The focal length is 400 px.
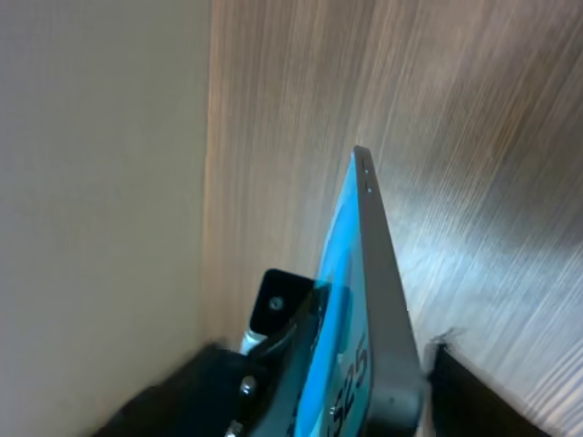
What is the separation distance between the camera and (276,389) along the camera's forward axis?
133mm

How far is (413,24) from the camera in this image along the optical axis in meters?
0.324

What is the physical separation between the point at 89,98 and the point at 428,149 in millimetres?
363

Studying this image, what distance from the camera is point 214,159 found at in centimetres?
59.2

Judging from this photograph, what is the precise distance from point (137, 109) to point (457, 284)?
0.416 m

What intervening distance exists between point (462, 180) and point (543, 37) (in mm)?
123

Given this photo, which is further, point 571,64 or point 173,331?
point 173,331

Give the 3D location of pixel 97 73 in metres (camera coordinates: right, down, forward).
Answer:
(-0.207, -0.156, 0.439)

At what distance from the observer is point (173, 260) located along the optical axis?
2.176ft

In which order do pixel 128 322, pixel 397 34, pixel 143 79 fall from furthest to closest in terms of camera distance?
pixel 128 322 → pixel 143 79 → pixel 397 34

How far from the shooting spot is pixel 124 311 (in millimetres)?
641

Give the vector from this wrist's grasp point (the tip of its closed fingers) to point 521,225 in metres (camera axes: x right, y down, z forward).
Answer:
(0.184, -0.029, 0.217)

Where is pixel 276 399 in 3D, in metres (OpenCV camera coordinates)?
(-0.005, 0.061, 0.132)

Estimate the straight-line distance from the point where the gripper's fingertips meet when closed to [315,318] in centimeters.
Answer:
3.7

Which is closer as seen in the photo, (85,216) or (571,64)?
(571,64)

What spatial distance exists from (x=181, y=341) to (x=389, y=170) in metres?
0.590

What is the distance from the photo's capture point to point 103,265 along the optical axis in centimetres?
56.8

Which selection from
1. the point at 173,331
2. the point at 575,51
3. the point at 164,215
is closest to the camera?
the point at 575,51

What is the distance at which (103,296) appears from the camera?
0.595 m

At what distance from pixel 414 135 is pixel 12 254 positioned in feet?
1.500

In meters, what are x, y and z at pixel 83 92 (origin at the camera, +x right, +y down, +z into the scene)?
(-0.221, -0.134, 0.438)

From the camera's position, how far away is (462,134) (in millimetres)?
323

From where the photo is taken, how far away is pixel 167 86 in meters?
0.504

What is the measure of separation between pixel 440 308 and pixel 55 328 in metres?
0.505

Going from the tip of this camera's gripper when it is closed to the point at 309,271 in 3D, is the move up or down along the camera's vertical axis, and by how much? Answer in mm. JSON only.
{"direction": "down", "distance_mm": 36}

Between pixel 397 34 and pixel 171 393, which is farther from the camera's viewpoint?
pixel 397 34

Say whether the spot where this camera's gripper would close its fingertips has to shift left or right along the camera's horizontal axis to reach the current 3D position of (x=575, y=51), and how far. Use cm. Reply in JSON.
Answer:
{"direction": "right", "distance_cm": 18.5}
